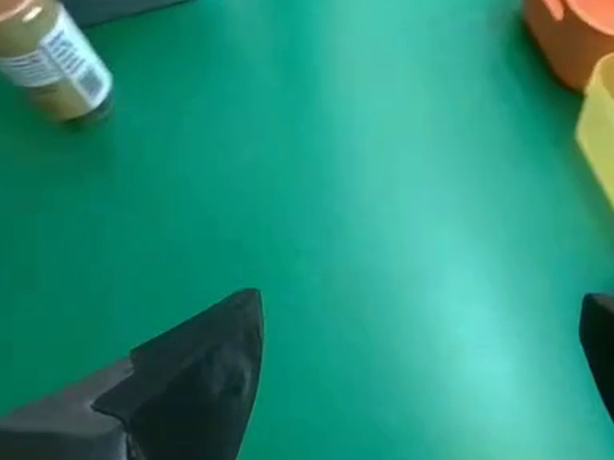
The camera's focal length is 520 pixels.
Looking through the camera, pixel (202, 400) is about 8.2 cm away.
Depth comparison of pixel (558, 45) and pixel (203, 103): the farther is pixel (203, 103).
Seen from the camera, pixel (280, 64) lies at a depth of 44.0 cm.
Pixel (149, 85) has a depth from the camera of 44.8 cm.
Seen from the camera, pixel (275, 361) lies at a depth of 33.9 cm.
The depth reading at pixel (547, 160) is 36.9 cm.
